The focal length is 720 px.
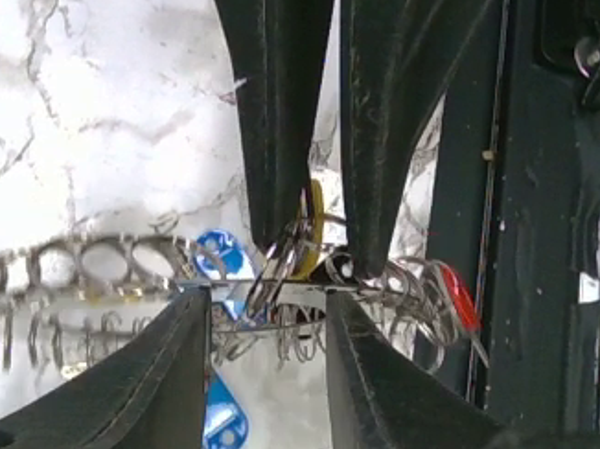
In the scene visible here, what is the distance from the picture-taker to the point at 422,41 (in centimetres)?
14.9

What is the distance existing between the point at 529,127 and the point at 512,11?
0.232ft

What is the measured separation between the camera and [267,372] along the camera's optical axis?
1.031ft

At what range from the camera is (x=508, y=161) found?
378 millimetres

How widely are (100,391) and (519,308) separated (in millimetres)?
298

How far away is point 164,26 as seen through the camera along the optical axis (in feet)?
1.12

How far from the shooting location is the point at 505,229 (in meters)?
0.37

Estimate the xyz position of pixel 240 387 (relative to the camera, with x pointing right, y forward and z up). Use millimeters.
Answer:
(-26, 309, -70)

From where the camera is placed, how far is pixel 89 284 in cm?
30.3

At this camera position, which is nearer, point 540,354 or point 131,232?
point 131,232

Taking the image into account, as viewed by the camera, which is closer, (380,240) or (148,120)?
(380,240)

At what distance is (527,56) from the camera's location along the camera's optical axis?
39.7 cm

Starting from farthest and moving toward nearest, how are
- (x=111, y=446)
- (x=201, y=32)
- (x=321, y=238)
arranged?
(x=201, y=32) → (x=321, y=238) → (x=111, y=446)

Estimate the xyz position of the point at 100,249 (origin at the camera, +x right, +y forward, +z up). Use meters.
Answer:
(-0.085, 0.308, -0.011)

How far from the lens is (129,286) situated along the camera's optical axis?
1.008 feet

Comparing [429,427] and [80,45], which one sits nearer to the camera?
[429,427]

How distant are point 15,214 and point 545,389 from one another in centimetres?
25.7

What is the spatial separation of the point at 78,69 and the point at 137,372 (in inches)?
10.11

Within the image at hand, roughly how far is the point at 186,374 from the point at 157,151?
0.725 ft

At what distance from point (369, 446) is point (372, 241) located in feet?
0.22

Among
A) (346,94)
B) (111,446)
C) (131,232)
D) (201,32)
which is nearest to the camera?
(111,446)

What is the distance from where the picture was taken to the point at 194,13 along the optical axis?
0.35m

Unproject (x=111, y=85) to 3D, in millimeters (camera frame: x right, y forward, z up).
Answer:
(-86, 327, 63)
